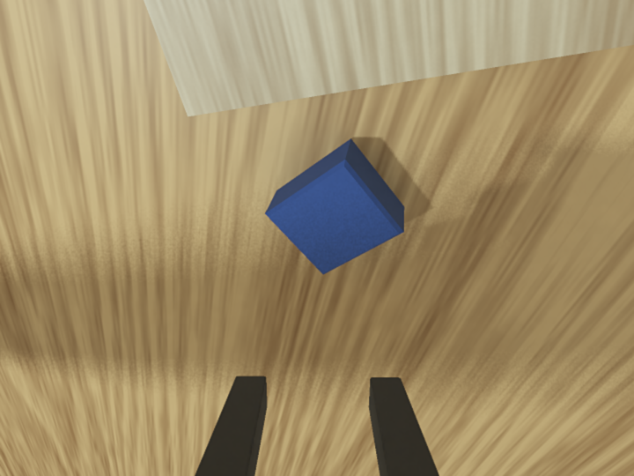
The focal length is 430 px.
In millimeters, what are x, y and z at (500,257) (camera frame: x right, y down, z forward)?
(74, 8, 174)

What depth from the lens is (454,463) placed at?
26.5 cm

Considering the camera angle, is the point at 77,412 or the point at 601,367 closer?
the point at 601,367

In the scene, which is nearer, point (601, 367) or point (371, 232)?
point (371, 232)

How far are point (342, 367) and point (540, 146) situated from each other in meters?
0.145

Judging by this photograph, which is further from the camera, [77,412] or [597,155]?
[77,412]

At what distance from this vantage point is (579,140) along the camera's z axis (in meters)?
0.142

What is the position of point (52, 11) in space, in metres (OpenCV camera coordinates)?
(-0.091, -0.077, 0.147)

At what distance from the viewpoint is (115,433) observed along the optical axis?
320mm

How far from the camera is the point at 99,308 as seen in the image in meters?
0.238

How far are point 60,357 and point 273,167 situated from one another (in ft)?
0.681

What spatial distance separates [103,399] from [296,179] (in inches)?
9.16

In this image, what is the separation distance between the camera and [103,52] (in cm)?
15.3

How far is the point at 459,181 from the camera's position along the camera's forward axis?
0.517 feet

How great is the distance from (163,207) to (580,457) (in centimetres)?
25.9

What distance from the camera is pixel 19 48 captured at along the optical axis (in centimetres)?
15.7

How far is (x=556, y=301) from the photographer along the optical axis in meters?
0.181
